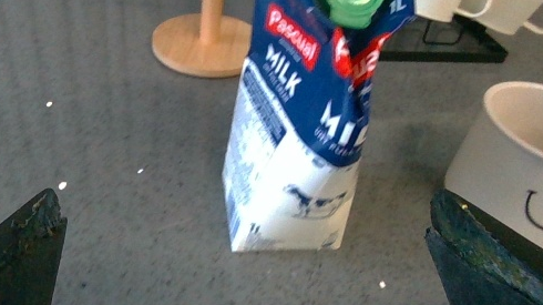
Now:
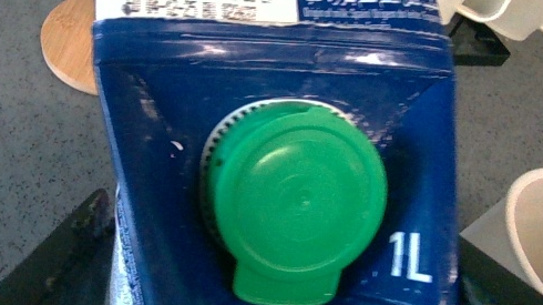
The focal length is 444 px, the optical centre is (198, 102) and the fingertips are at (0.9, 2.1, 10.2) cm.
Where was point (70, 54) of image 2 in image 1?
[174, 51]
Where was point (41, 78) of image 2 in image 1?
[154, 67]
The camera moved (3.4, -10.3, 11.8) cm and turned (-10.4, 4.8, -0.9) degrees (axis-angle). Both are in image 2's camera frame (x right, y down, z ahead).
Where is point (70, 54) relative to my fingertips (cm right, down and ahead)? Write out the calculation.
In image 1: (174, 51)
Lens distortion: small
Corrected for the turn = (174, 51) rotated by (10.4, -4.8, 0.9) degrees = (136, -35)
Disparity in y = -35 - 54 = -89 px
Pixels from centre = -35 - 102 = -137 px
Depth = (focal length · move down - pixels from centre · move ahead) / disparity = (444 · (-10.3) - (-137) · 11.8) / (-89) = (-4573.2 - (-1616.6)) / (-89) = -2956.6 / (-89) = 33.2 cm
Right of the camera = (x - centre x) · depth / focal length = (70 - 198) · 33.2 / 444 = -9.6 cm
Down from the camera = (y - centre y) · depth / focal length = (54 - 102) · 33.2 / 444 = -3.6 cm
From the fingertips = (right, down, depth) - fingertips = (-9.6, -3.6, 33.2) - (0.9, 2.1, 10.2) = (-10.5, -5.7, 23.0) cm
Would the fingertips close on that exact spot? no
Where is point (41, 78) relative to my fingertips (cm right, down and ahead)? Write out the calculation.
In image 1: (154, 67)
Lens distortion: small
Corrected for the turn = (154, 67) rotated by (10.4, -4.8, 0.9) degrees = (115, -18)
Disparity in y = -18 - 78 = -96 px
Pixels from centre = -18 - 102 = -120 px
Depth = (focal length · move down - pixels from centre · move ahead) / disparity = (444 · (-10.3) - (-120) · 11.8) / (-96) = (-4573.2 - (-1416)) / (-96) = -3157.2 / (-96) = 32.9 cm
Right of the camera = (x - centre x) · depth / focal length = (41 - 198) · 32.9 / 444 = -11.6 cm
Down from the camera = (y - centre y) · depth / focal length = (78 - 102) · 32.9 / 444 = -1.8 cm
From the fingertips = (right, down, depth) - fingertips = (-11.6, -1.8, 32.9) - (0.9, 2.1, 10.2) = (-12.5, -3.9, 22.7) cm
Would the fingertips close on that exact spot? no
